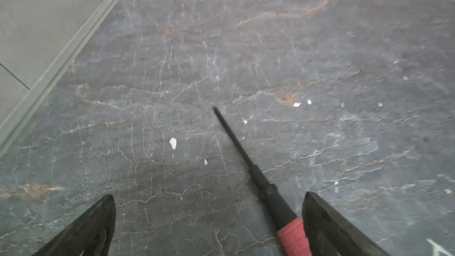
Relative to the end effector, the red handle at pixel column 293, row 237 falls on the right.
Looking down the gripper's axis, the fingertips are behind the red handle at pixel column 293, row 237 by 0.3 inches.
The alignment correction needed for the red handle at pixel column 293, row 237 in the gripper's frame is 2.1 inches right and 1.5 inches down.
